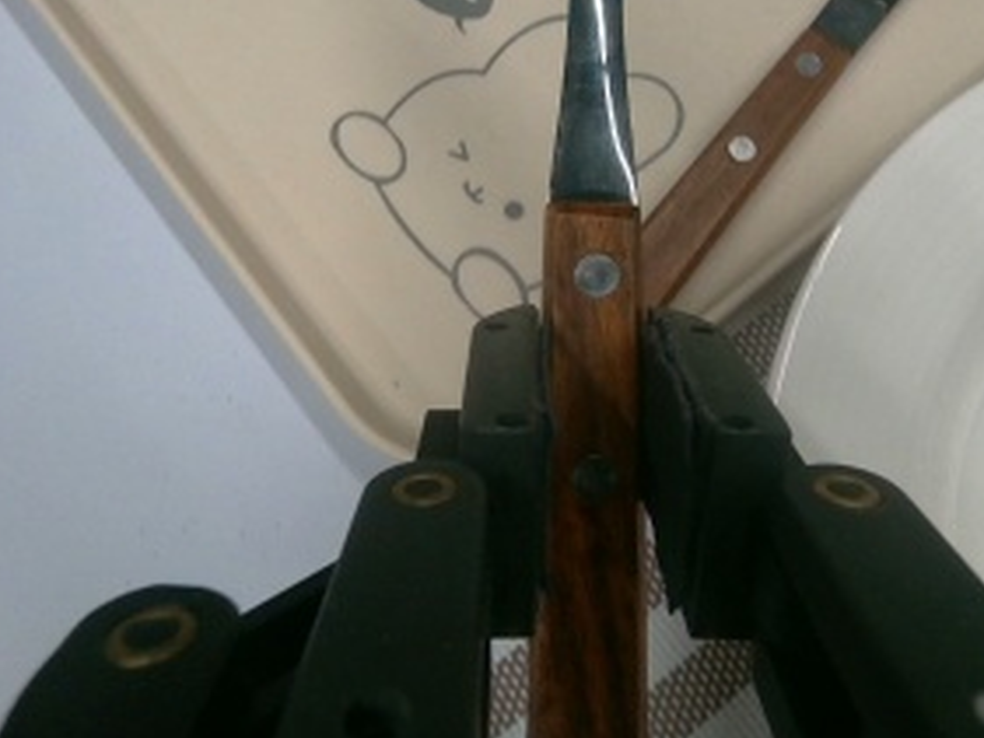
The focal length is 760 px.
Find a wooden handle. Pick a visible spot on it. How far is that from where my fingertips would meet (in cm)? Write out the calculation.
Where the fingertips would meet: pixel (591, 397), depth ~ 11.2 cm
Wooden handle: pixel (698, 204), depth ~ 16.4 cm
Ahead = object depth - fingertip depth = 16.4 - 11.2 = 5.2 cm
Right of the fingertips ~ 2.7 cm
Down from the fingertips ~ -3.8 cm
Straight-line distance = sqrt(ahead**2 + right**2 + down**2) = sqrt(5.2**2 + 2.7**2 + (-3.8)**2) = 7.0 cm
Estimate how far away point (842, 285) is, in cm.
13.5
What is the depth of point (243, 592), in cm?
16.0
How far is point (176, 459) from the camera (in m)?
0.167
